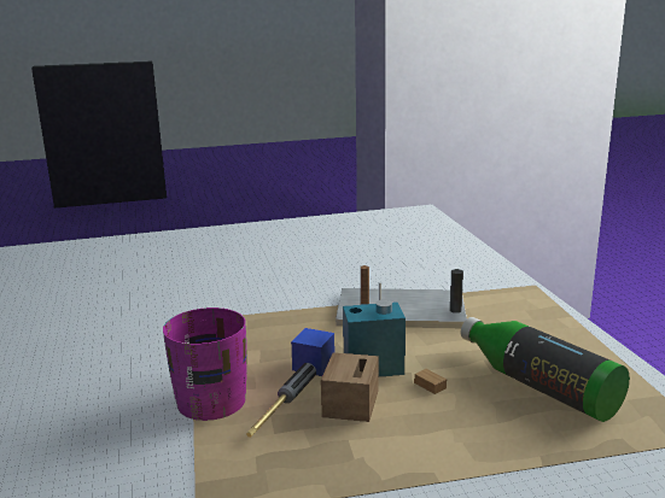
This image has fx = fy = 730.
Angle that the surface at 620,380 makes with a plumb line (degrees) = 0
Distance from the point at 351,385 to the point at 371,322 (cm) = 9.6
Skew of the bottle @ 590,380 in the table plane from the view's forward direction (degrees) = 38
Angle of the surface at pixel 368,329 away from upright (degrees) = 0
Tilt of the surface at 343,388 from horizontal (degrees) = 89
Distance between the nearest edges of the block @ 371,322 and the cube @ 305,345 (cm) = 1.1
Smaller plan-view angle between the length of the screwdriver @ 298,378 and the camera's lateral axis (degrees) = 66
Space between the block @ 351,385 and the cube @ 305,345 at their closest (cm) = 2.9
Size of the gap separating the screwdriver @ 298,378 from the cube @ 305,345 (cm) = 0.5
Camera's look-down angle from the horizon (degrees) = 20
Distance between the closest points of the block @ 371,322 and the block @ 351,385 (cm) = 2.0
